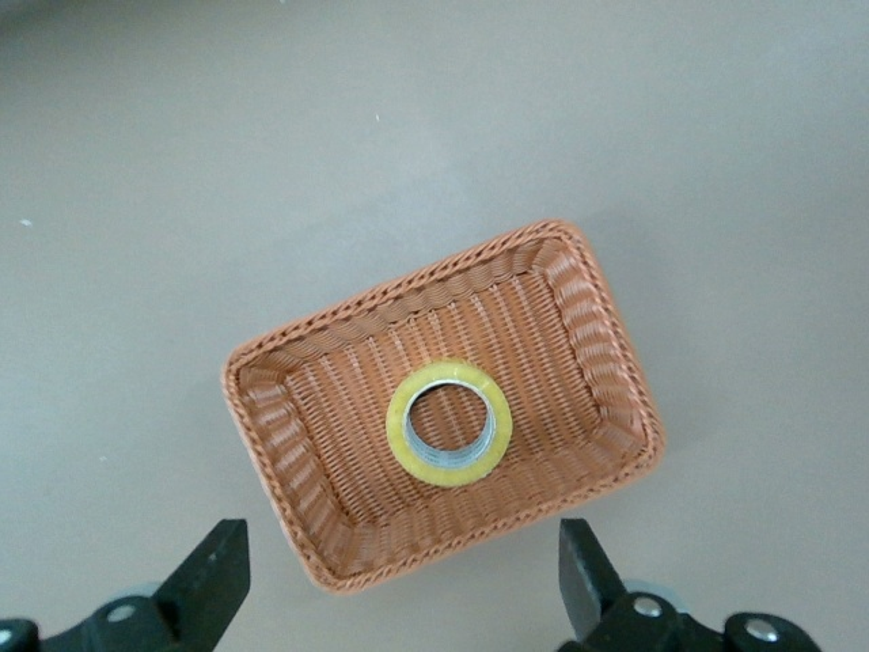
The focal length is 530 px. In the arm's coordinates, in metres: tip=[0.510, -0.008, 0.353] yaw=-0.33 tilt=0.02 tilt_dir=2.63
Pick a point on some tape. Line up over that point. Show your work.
Tape: pixel (439, 467)
Spot straight below the gripper: (433, 374)
Gap right in the picture ≈ 0.004 m
Gap up in the picture ≈ -0.085 m
Picture right, in the arm's axes = (cos(yaw), sin(yaw)) = (cos(-0.33), sin(-0.33)) = (0.946, -0.324)
Picture up, in the arm's axes = (-sin(yaw), cos(yaw)) = (0.324, 0.946)
Move = gap right · picture right + gap up · picture up = 0.004 · (0.946, -0.324) + (-0.085) · (0.324, 0.946) = (-0.024, -0.082) m
New position = tip + move = (0.510, -0.008) + (-0.024, -0.082) = (0.486, -0.090) m
Length of the move = √((-0.024)² + (-0.082)²) = 0.085 m
Already lined up (within 0.02 m)? 0.085 ≥ 0.02, so no
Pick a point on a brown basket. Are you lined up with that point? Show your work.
Brown basket: pixel (518, 306)
Spot straight below the gripper: (433, 374)
Gap right in the picture ≈ 0.081 m
Gap up in the picture ≈ 0.055 m
Picture right, in the arm's axes = (cos(yaw), sin(yaw)) = (cos(-0.33), sin(-0.33)) = (0.946, -0.324)
Picture up, in the arm's axes = (-sin(yaw), cos(yaw)) = (0.324, 0.946)
Move = gap right · picture right + gap up · picture up = 0.081 · (0.946, -0.324) + 0.055 · (0.324, 0.946) = (0.094, 0.026) m
New position = tip + move = (0.510, -0.008) + (0.094, 0.026) = (0.604, 0.018) m
Length of the move = √(0.094² + 0.026²) = 0.098 m
Lined up (within 0.02 m)? 0.098 ≥ 0.02, so no
